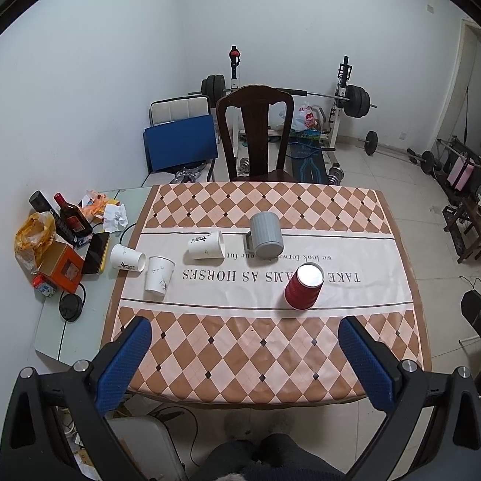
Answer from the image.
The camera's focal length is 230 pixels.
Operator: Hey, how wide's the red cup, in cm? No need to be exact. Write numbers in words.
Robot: Seven centimetres
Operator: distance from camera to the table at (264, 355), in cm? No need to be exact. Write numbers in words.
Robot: Forty-six centimetres
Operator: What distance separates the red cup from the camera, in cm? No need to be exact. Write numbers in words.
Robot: Forty-four centimetres
